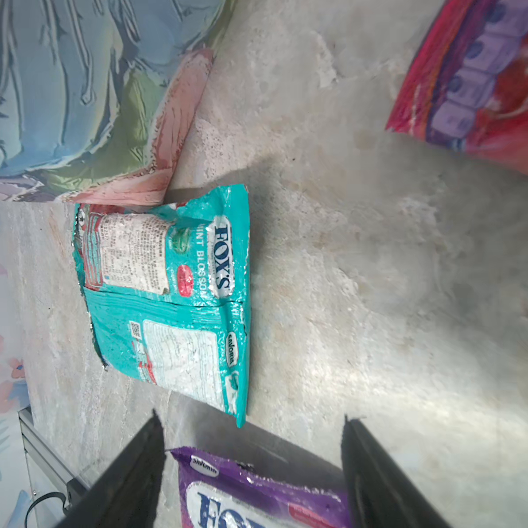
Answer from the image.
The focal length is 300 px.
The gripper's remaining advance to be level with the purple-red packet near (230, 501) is 0.042 m.
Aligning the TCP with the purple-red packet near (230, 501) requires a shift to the left.
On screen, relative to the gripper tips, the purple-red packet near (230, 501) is lower.
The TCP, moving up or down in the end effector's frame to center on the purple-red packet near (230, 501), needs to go 0.117 m down.
